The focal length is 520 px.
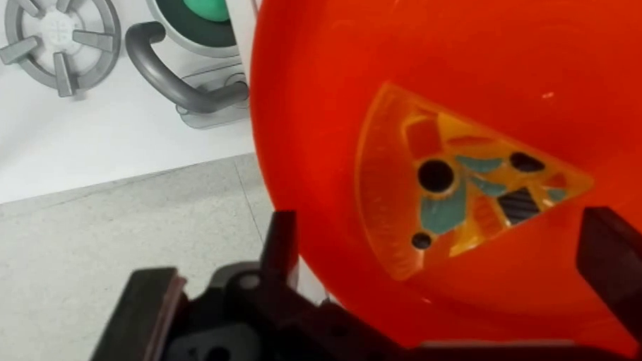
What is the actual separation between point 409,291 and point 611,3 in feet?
0.36

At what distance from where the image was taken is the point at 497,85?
0.531 feet

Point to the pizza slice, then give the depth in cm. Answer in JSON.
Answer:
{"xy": [471, 182], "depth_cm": 16.4}

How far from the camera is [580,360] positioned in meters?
0.09

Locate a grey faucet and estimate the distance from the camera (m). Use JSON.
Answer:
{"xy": [174, 87], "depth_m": 0.419}

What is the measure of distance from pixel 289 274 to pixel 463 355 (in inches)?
1.93

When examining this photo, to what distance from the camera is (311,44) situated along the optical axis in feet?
0.54

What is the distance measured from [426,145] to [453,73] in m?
0.03

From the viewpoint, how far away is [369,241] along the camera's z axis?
0.18 meters

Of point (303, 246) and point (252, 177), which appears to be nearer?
point (303, 246)

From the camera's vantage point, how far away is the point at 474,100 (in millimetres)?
164

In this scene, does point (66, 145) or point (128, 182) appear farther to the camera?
point (128, 182)

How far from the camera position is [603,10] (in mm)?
151

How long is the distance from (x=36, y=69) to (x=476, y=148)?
58.2 centimetres

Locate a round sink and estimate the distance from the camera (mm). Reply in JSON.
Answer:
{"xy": [172, 3], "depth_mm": 573}

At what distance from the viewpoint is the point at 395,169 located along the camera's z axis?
167 millimetres

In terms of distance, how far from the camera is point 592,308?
16.7 centimetres

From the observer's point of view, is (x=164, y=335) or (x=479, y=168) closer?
(x=164, y=335)

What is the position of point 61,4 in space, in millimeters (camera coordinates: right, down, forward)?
(-279, -190, 570)

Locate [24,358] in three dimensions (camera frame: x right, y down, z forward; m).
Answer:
(-0.717, 0.432, 1.303)
